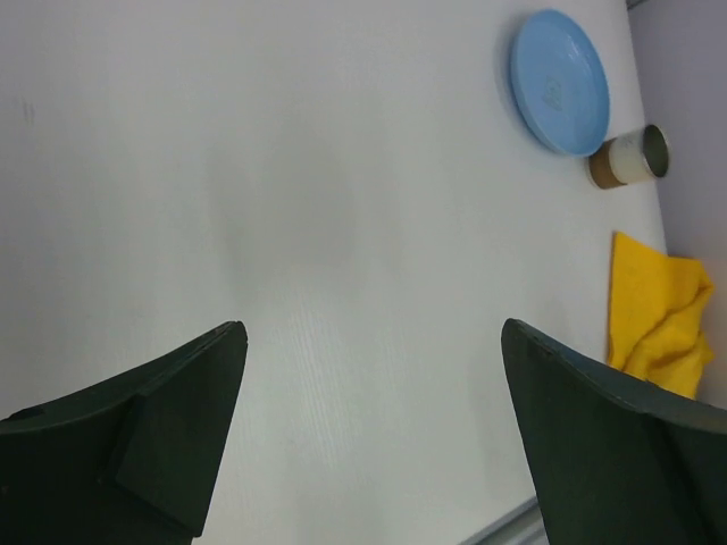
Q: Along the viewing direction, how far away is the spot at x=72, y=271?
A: About 30.8 centimeters from the camera.
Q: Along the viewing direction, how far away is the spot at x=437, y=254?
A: About 48.8 centimeters from the camera.
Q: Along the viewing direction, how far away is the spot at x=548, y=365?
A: About 10.9 centimeters from the camera.
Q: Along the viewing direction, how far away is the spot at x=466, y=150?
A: About 52.7 centimeters from the camera.
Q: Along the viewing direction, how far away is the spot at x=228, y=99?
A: About 37.8 centimeters from the camera.
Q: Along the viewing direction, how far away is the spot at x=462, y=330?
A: About 49.9 centimeters from the camera.
